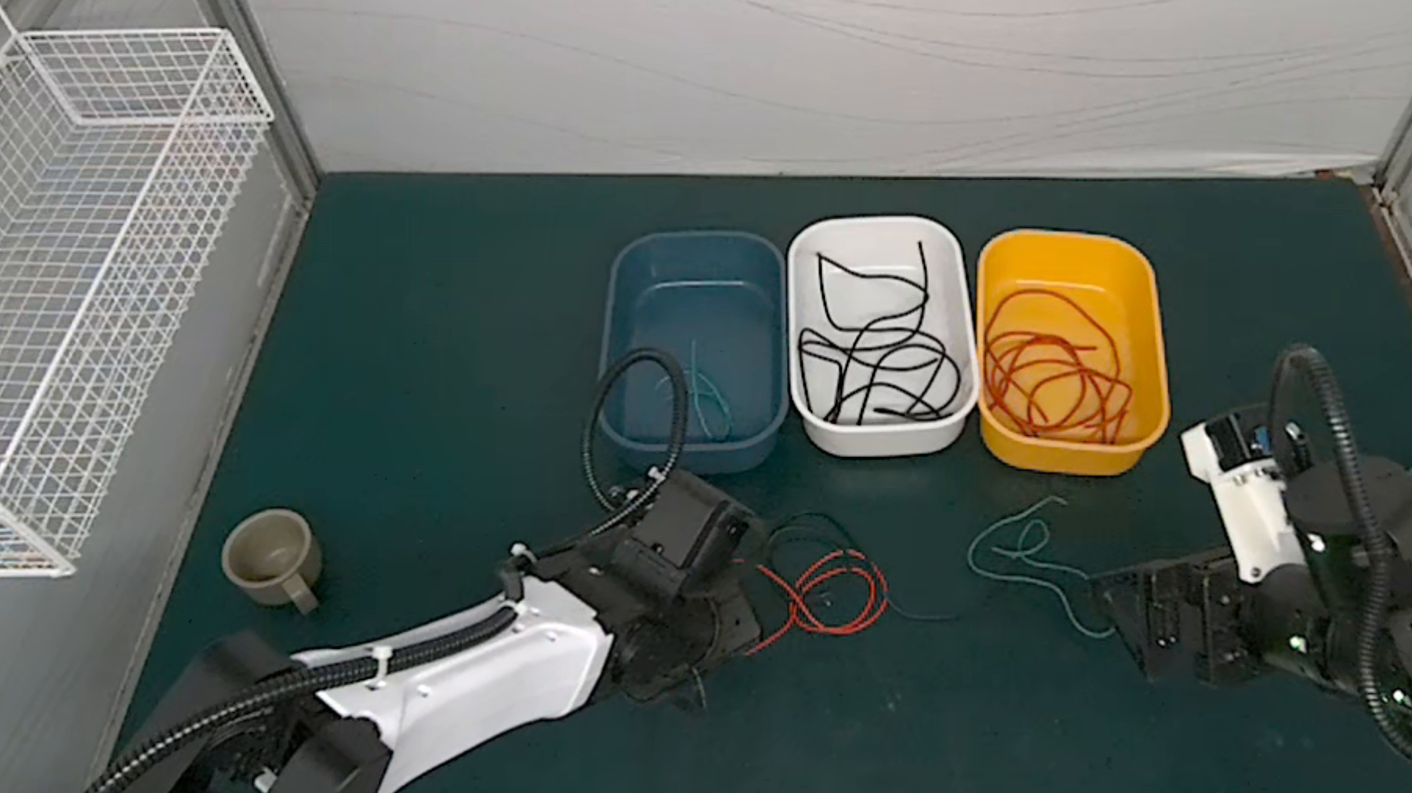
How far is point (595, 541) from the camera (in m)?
0.716
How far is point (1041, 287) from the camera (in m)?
1.137
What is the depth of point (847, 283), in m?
1.147
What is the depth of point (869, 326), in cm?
106.9
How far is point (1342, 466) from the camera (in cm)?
50.0
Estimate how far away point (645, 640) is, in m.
0.647
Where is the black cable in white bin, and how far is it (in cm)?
(874, 357), 106.9 cm
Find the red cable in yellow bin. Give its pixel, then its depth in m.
(1054, 371), 1.070 m
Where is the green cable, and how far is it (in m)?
(1041, 587), 0.932 m
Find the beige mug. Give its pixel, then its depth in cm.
(271, 556), 93.4 cm
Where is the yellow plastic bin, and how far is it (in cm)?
(1073, 327), 111.3 cm
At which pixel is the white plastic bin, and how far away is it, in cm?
(882, 362), 106.9 cm
